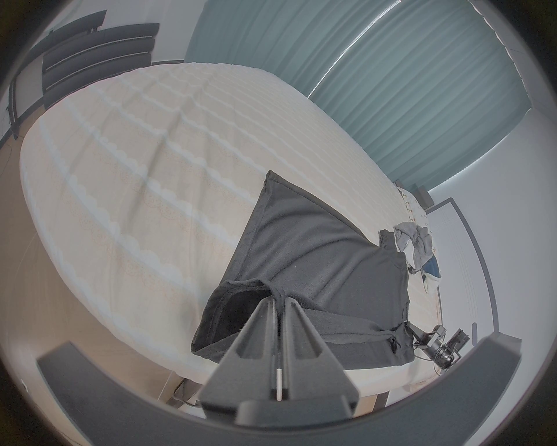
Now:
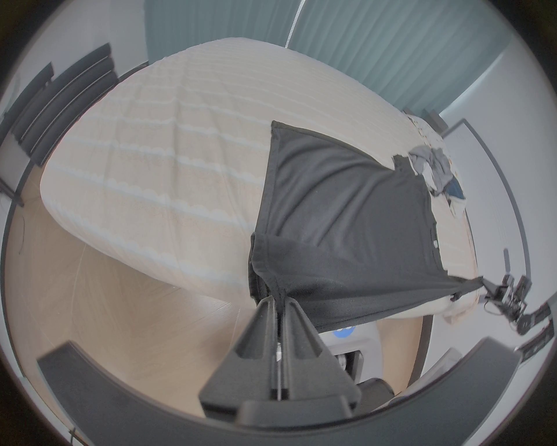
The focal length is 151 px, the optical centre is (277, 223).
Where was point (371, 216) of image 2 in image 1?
[348, 299]
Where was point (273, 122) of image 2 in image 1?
[270, 172]
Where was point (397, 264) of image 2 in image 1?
[364, 352]
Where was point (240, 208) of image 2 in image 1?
[199, 271]
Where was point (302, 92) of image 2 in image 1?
[308, 147]
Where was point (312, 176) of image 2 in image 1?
[294, 247]
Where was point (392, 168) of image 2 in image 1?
[377, 244]
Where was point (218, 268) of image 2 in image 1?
[156, 337]
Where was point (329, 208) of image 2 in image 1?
[305, 289]
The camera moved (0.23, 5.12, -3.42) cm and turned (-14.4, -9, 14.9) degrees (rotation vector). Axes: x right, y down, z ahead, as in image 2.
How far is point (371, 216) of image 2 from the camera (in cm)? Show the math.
Match in image 1: (348, 299)
Lens distortion: too large to triangulate
Depth ~ 28.3 cm
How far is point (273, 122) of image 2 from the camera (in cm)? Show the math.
Match in image 1: (270, 172)
Lens distortion: too large to triangulate
Depth ~ 28.8 cm
